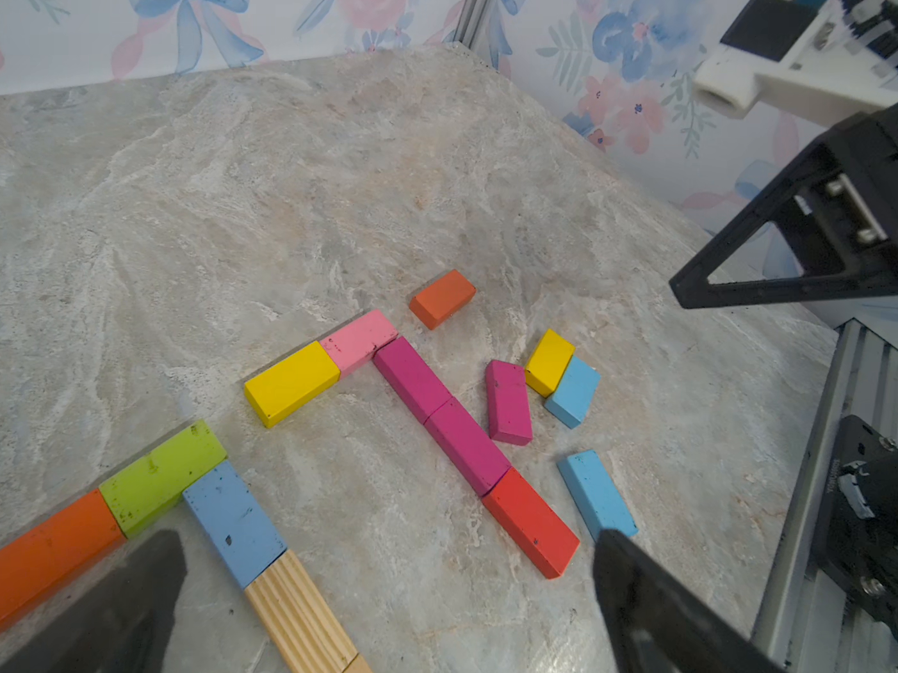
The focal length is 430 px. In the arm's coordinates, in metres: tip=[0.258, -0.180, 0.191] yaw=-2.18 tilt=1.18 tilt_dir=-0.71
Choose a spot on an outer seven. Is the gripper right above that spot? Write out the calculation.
Outer seven: at (236, 520)
Going straight down, the gripper lands at: (312, 628)
Gap right in the image ≈ -0.047 m
Gap up in the image ≈ 0.045 m
Image right, in the arm's axes = (cos(yaw), sin(yaw)) = (cos(-2.18), sin(-2.18)) = (-0.572, -0.820)
Image up, in the arm's axes = (-sin(yaw), cos(yaw)) = (0.820, -0.572)
Move = gap right × image right + gap up × image up = -0.047 × (-0.572, -0.820) + 0.045 × (0.820, -0.572) = (0.064, 0.013) m
Goal = tip + move = (0.258, -0.180) + (0.064, 0.013) = (0.322, -0.167) m
Length of the move = √(0.064² + 0.013²) = 0.065 m
Lined up (within 0.02 m)? 0.065 ≥ 0.02, so no
